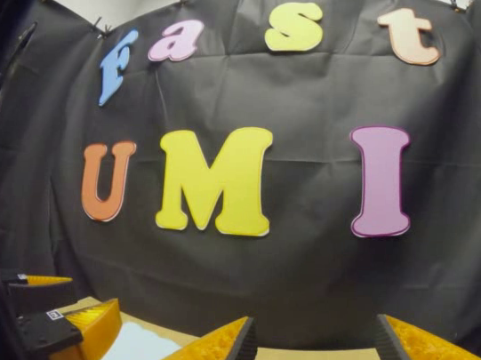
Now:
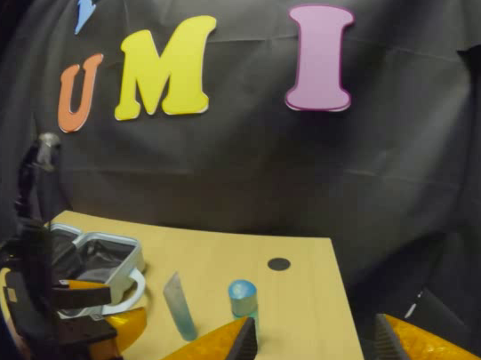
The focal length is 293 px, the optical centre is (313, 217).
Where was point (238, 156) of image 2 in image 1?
[299, 278]
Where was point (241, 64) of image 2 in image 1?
[302, 187]
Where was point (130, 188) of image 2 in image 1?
[177, 304]
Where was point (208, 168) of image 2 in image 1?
[267, 289]
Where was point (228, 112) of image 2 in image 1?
[291, 238]
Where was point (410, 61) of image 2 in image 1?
[455, 173]
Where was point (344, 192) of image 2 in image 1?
[403, 306]
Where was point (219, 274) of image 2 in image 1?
out of view
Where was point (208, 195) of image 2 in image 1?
[266, 315]
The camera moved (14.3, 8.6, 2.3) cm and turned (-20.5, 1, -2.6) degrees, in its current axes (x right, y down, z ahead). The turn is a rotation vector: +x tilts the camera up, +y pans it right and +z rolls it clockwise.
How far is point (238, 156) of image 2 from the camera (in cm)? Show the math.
Same point in image 1: (299, 278)
Lens distortion: too large to triangulate
Estimated depth ~ 72.1 cm
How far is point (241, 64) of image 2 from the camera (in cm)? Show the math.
Same point in image 1: (302, 187)
Lens distortion: too large to triangulate
Estimated depth ~ 62.4 cm
